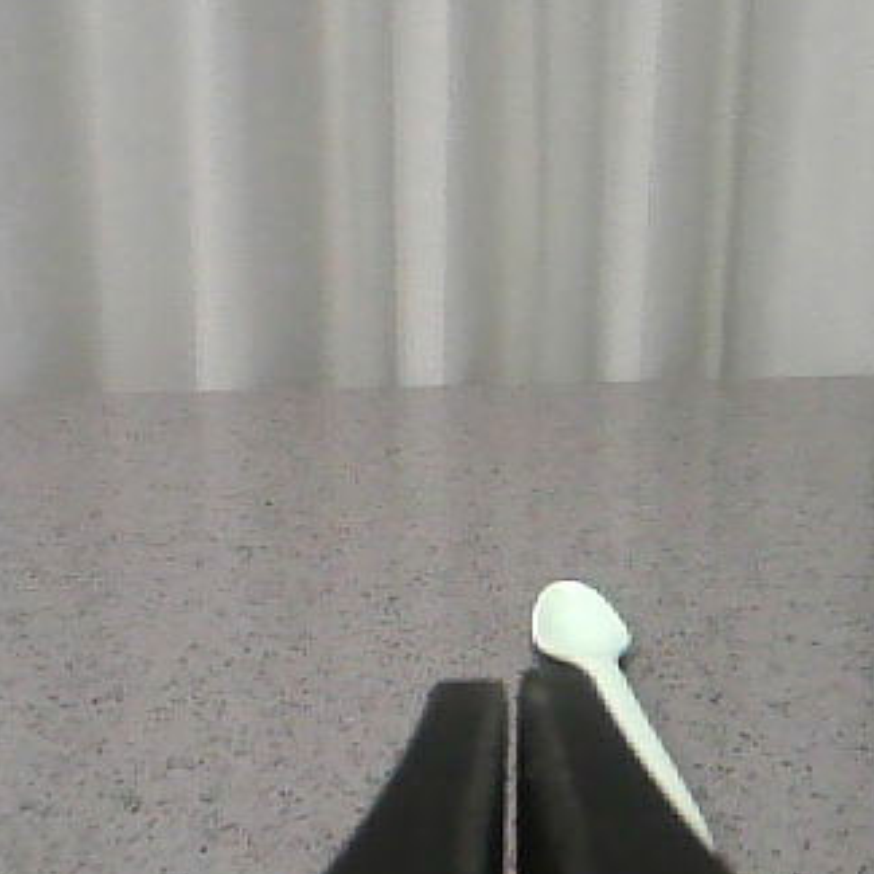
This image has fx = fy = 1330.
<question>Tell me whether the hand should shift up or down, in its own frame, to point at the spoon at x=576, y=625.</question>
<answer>down</answer>
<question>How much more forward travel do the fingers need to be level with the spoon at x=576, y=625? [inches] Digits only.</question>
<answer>11.4</answer>
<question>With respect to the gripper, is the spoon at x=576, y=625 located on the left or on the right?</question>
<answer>right</answer>
